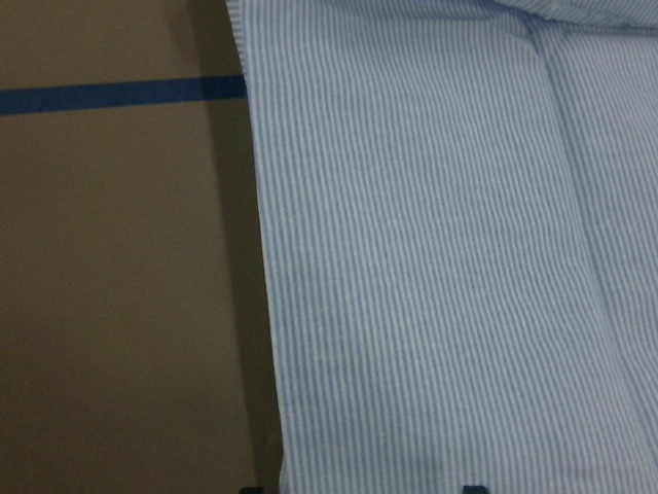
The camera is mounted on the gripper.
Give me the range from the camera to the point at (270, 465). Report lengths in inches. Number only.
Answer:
6.4
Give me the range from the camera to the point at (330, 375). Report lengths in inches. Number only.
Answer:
6.2
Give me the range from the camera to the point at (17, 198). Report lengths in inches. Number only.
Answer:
6.4
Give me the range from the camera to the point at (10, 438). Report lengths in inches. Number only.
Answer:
5.9
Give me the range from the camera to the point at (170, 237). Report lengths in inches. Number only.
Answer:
6.7
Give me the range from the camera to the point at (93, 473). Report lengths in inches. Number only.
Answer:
6.0
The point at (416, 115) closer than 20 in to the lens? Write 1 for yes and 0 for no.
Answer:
1
